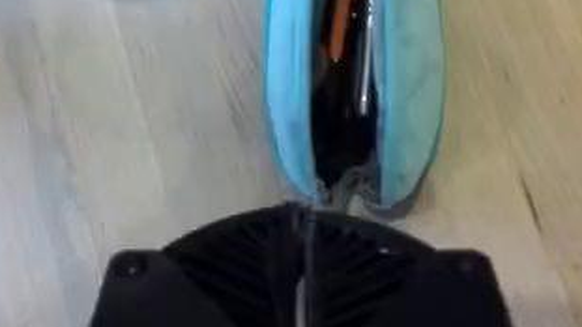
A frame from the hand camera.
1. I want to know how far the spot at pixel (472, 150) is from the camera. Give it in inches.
14.2 inches
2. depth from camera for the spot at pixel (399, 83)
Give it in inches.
11.2 inches
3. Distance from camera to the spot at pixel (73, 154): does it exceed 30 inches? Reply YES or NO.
NO
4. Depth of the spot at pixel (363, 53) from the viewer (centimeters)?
33.0 centimeters
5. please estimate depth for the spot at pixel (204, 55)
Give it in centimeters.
38.0 centimeters
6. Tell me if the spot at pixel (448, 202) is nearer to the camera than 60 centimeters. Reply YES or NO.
YES
